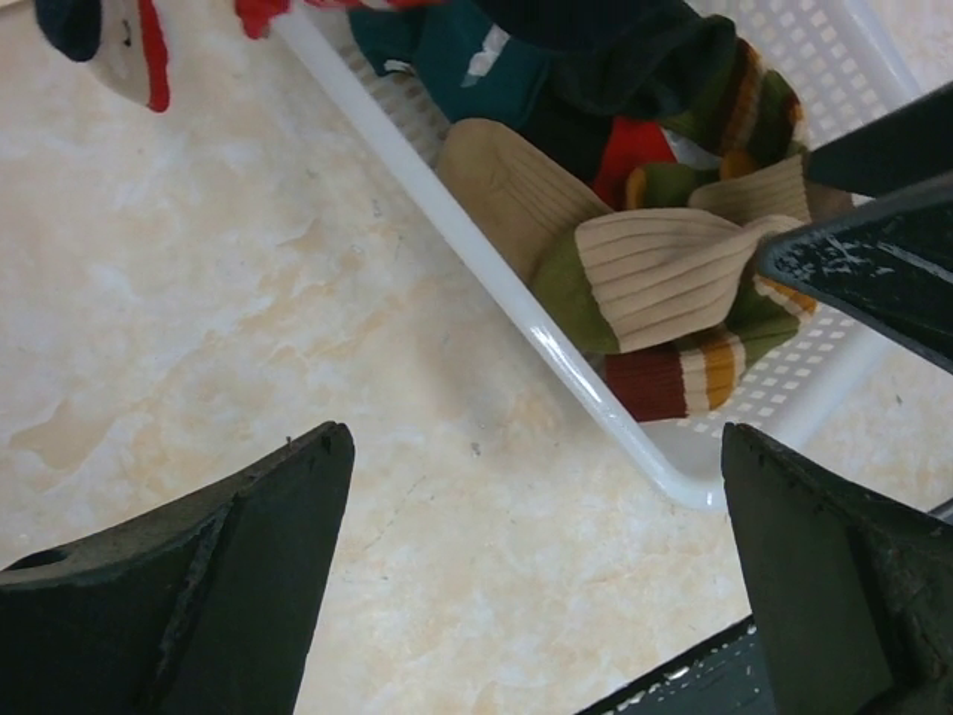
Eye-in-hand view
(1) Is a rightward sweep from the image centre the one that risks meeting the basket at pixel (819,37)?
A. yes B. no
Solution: A
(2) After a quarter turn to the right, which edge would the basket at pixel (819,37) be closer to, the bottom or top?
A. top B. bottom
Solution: B
